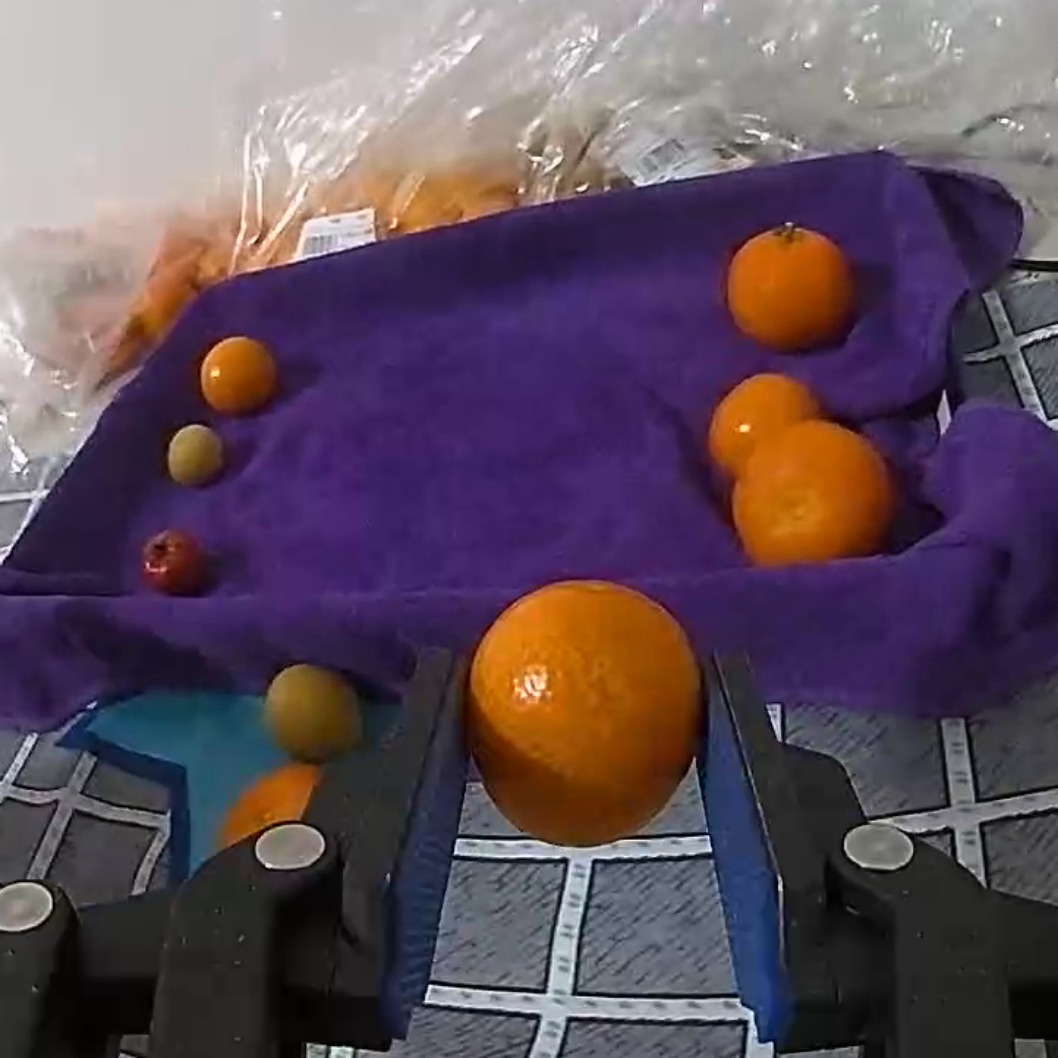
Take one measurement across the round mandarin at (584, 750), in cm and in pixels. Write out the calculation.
Physical span ≈ 3.4 cm
Opposite edges: (584, 581), (584, 846)
Span in the image = 846 − 581 = 265 px
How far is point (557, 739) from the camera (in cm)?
10.1
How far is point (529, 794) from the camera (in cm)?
10.2
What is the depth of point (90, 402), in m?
0.41
